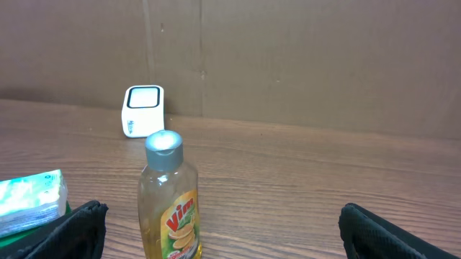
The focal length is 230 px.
Operator: After a 58 millimeters push forward along its pointing axis, is the end effector still shy of the bottle?
(A) Yes (B) No
Robot: (A)
Operator: Must the end effector translate rightward to align with the bottle?
(A) Yes (B) No
Robot: (B)
